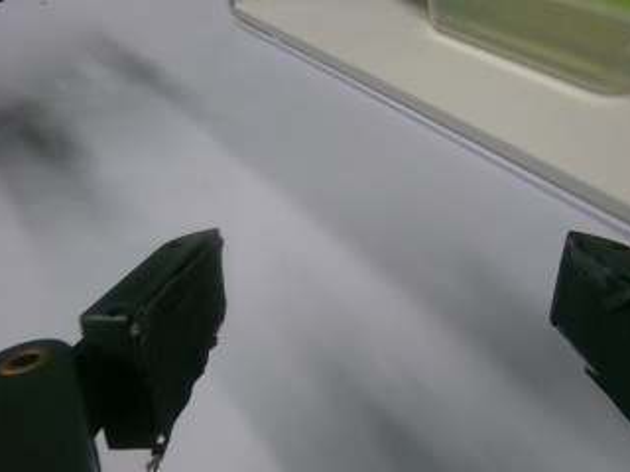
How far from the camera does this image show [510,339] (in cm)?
15.6

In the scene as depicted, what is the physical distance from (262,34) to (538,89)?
0.194 meters

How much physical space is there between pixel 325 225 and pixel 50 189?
0.543 feet

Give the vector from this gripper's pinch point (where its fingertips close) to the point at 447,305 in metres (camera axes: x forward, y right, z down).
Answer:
(0.057, 0.037, 0.020)

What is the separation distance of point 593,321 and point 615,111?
0.164 metres

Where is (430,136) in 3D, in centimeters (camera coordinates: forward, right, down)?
(22.5, 6.2, -5.3)

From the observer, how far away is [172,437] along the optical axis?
0.159m

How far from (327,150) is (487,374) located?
13.9 centimetres

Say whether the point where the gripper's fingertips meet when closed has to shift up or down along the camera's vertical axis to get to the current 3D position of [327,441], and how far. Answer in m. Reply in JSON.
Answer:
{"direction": "down", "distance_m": 0.063}

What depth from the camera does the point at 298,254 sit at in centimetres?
19.7

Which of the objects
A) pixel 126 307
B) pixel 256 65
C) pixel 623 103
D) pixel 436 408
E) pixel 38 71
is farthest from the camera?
pixel 38 71

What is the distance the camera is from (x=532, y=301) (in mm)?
162

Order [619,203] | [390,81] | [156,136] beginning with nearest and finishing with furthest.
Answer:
1. [619,203]
2. [390,81]
3. [156,136]

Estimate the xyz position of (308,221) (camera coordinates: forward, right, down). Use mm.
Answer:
(207, -3, -7)

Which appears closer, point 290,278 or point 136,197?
point 290,278

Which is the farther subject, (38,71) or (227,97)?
(38,71)

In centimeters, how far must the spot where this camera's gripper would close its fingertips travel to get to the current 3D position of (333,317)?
6.9

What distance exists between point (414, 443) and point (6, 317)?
189 mm

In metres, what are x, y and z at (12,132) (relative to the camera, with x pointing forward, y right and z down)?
(0.294, -0.198, -0.068)

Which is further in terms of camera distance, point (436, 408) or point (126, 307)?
point (436, 408)

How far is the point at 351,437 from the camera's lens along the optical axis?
5.79 inches

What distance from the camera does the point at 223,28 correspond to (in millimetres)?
330

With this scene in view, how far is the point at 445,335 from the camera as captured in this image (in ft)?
0.530

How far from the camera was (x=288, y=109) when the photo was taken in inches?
10.26

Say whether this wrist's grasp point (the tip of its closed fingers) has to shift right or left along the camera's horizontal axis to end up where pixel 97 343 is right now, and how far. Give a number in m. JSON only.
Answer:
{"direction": "left", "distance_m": 0.049}

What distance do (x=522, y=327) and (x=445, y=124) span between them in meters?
0.113

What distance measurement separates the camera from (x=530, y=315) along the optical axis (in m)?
0.160
